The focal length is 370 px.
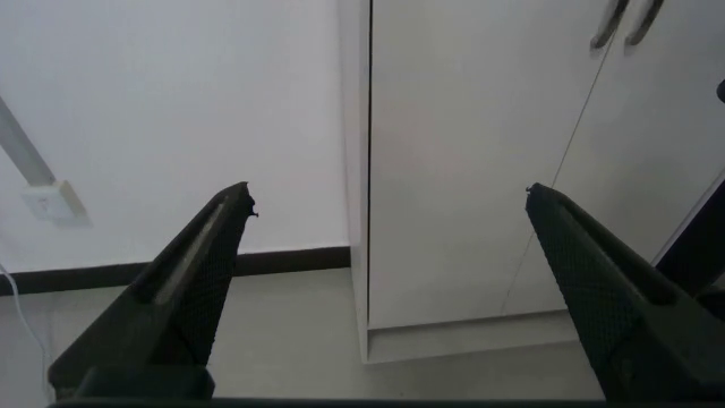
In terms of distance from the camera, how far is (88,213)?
690mm

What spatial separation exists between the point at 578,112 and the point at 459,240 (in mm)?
211

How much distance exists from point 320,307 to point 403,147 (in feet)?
1.623

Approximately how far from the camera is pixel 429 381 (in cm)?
69.3

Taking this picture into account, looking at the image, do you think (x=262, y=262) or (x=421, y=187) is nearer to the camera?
(x=421, y=187)

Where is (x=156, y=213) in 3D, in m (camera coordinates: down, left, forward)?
(0.015, 0.395, 0.711)

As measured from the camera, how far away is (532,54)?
14.00 inches

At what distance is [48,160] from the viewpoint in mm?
620

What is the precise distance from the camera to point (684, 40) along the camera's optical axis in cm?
36.9

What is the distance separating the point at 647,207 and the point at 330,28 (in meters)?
0.526

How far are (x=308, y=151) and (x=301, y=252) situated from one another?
0.813 ft

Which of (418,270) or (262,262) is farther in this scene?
(262,262)

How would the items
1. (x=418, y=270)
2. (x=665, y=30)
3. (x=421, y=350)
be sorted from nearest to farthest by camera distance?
(x=665, y=30) < (x=418, y=270) < (x=421, y=350)

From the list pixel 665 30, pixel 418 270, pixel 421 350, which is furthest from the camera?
pixel 421 350

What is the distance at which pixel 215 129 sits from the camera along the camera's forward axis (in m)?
0.628

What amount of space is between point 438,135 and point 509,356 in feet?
1.813

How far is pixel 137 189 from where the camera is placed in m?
0.674

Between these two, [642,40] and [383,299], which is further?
[383,299]

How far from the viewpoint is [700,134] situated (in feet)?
1.451

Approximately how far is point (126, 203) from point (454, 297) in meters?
0.620

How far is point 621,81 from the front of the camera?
1.265ft

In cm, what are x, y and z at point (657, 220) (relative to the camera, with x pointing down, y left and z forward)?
(2.2, -43.1, 52.8)

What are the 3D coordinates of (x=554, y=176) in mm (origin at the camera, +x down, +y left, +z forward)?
(-37, -241, 456)
